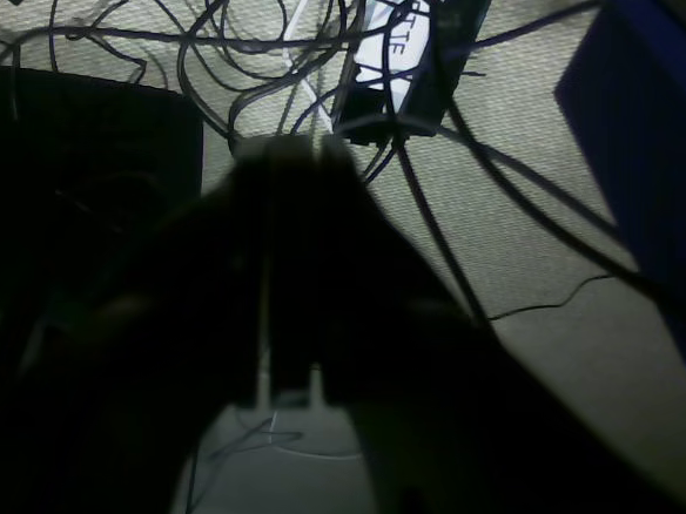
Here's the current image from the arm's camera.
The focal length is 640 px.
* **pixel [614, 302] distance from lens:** 988 mm
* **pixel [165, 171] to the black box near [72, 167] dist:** 113 mm
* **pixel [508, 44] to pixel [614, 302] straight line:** 472 mm
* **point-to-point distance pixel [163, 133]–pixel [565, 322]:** 665 mm
